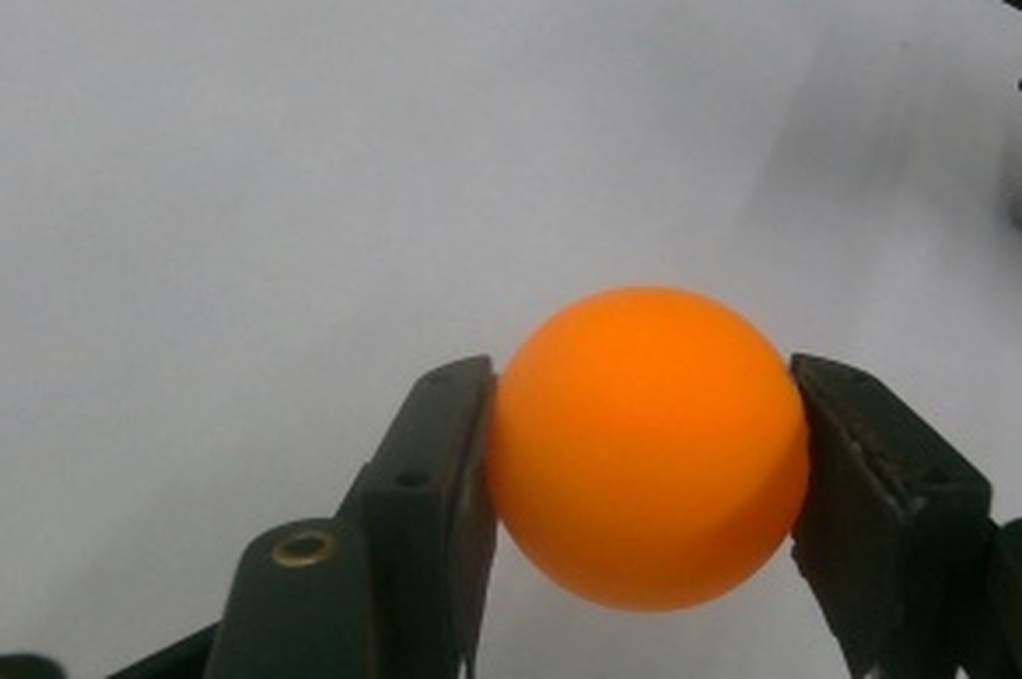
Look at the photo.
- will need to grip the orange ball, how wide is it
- Approximately 3.3 cm
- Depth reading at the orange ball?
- Approximately 7.1 cm
